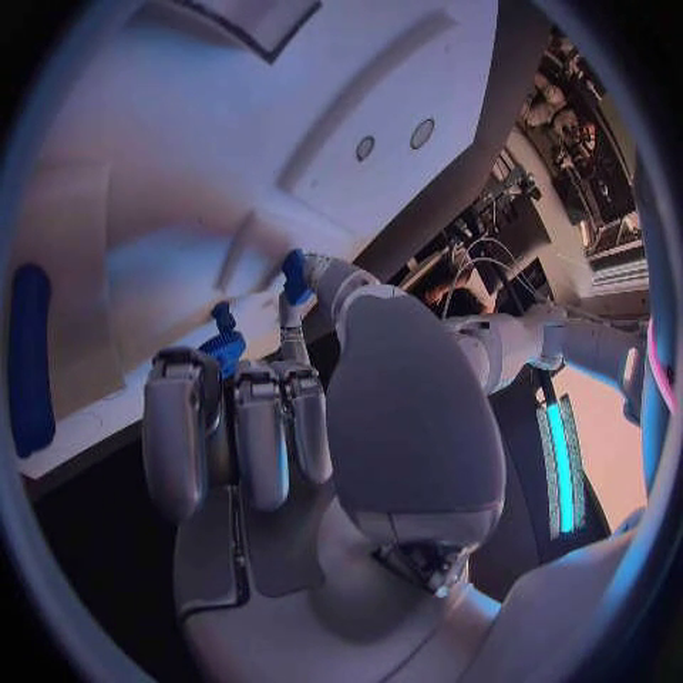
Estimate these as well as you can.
| 3D distance between pixel (303, 131) and pixel (228, 285) | 81 millimeters |
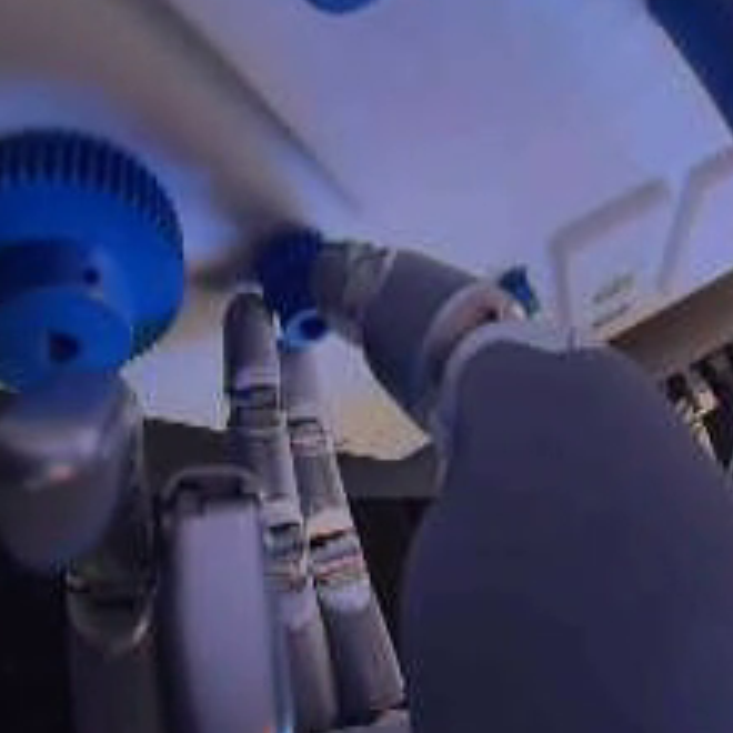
| 3D distance between the toothed gear at pixel (48, 258) and pixel (138, 194) | 20 millimeters |
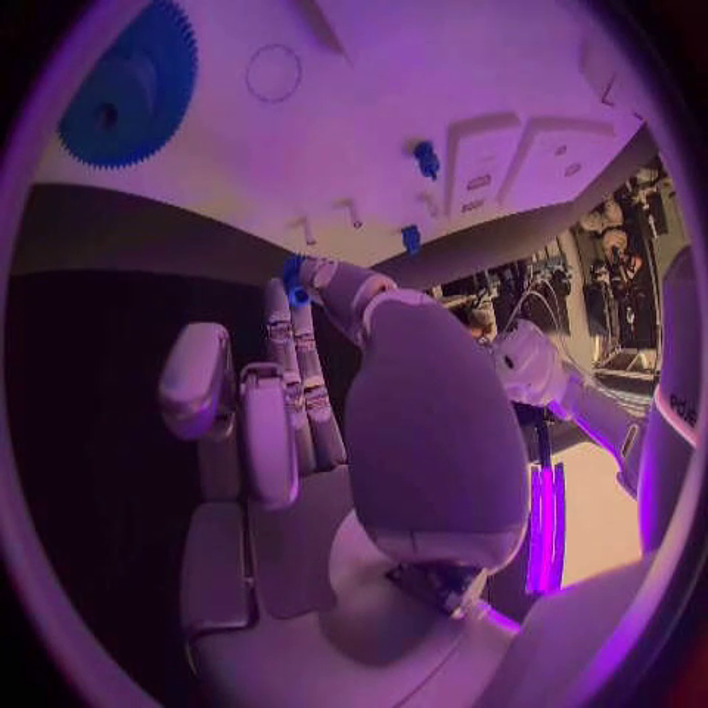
| 3D distance between pixel (198, 251) and pixel (418, 182) | 197 millimeters |
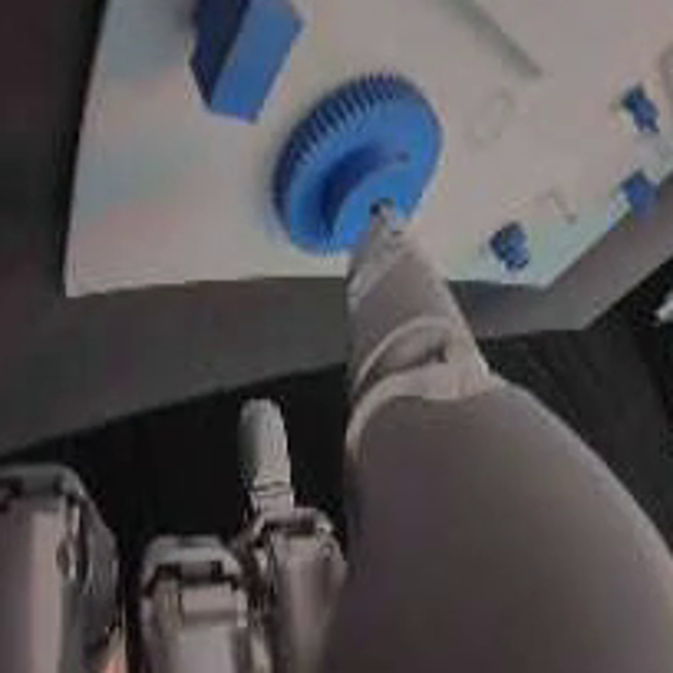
| 3D distance between pixel (318, 338) and the gear at pixel (354, 163) | 144 millimeters |
